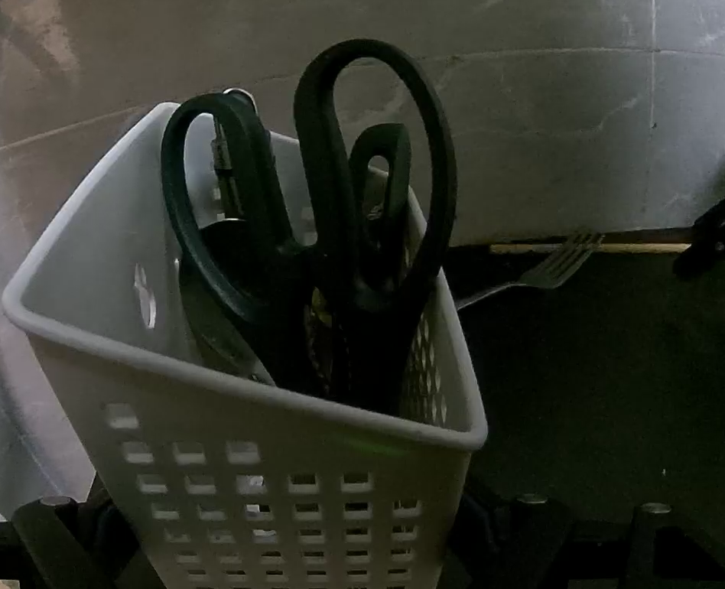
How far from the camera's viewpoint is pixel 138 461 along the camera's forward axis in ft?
0.316

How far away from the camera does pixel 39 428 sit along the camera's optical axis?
517 millimetres

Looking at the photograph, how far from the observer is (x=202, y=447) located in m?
0.095

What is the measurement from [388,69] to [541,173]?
0.428 ft

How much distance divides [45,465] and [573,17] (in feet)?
2.159

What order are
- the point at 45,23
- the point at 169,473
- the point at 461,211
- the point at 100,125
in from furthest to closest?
the point at 461,211, the point at 100,125, the point at 45,23, the point at 169,473

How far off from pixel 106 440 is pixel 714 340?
337mm

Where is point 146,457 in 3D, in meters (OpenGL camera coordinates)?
(-0.039, -0.030, -0.096)

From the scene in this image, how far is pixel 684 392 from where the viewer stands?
0.275 m

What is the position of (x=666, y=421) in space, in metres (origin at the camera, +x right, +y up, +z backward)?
(0.158, -0.062, -0.260)

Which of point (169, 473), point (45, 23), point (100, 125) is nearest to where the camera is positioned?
point (169, 473)

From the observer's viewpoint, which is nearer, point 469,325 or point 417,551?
point 417,551

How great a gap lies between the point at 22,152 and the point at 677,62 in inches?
18.73

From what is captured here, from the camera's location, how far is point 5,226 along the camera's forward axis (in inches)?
15.23

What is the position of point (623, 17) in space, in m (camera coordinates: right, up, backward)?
(0.180, 0.186, -0.324)

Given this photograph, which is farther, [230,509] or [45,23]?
[45,23]

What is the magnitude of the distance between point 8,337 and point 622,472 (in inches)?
19.43

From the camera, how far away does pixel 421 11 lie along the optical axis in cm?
32.4

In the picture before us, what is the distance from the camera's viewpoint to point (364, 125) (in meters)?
0.365

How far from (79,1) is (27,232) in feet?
0.621

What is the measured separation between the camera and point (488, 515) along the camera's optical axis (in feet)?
0.347

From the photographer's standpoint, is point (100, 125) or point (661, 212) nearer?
point (100, 125)

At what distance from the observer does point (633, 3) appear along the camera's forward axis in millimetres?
317
